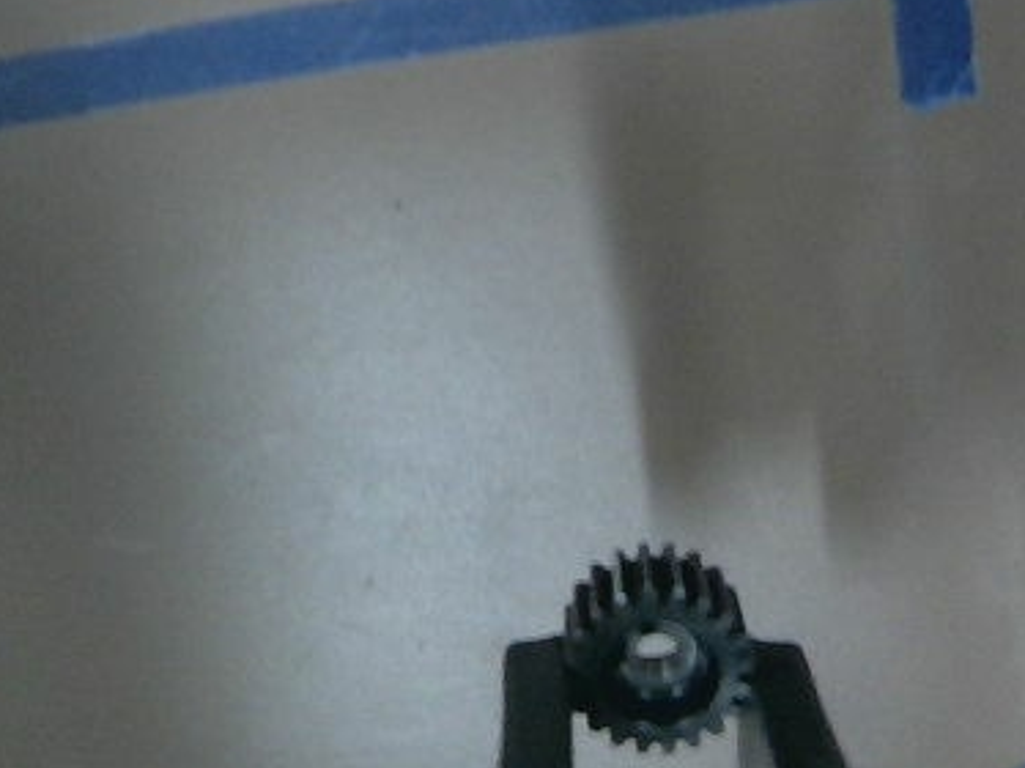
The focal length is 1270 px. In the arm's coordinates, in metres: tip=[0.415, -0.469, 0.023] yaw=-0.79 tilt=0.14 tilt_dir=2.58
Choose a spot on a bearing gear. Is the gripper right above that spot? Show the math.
Bearing gear: at (659, 654)
Where the gripper would land: (653, 722)
Error right in the image ≈ 0.001 m
Error up in the image ≈ 0.011 m
Image right, in the arm's axes = (cos(yaw), sin(yaw)) = (cos(-0.79), sin(-0.79)) = (0.704, -0.710)
Image up, in the arm's axes = (-sin(yaw), cos(yaw)) = (0.710, 0.704)
Move = error right × image right + error up × image up = 0.001 × (0.704, -0.710) + 0.011 × (0.710, 0.704) = (0.009, 0.007) m
Target = tip + move = (0.415, -0.469) + (0.009, 0.007) = (0.424, -0.462) m
Length of the move = √(0.009² + 0.007²) = 0.011 m
Lined up (within 0.02 m)? 0.011 < 0.02, so yes
